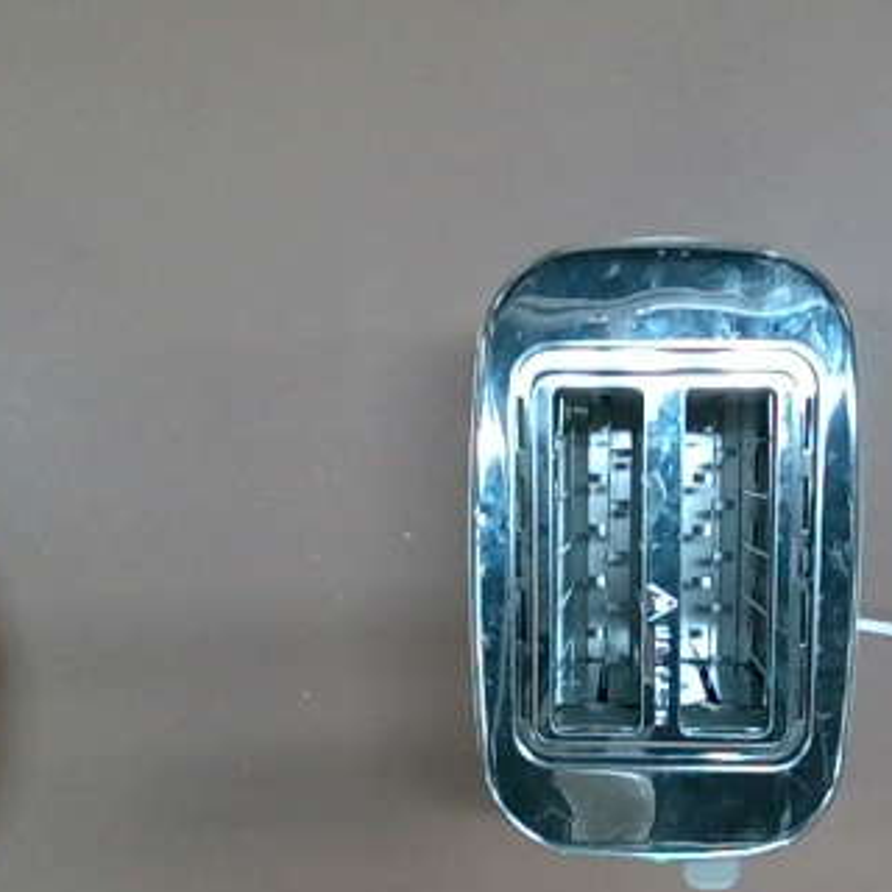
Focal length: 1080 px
Question: If you stood beside the camera facing the same way as the lens, which side is the toaster on, right or left?
Answer: right

Question: Which side border of the image, right or left, has more space between it and the toaster?
Answer: left

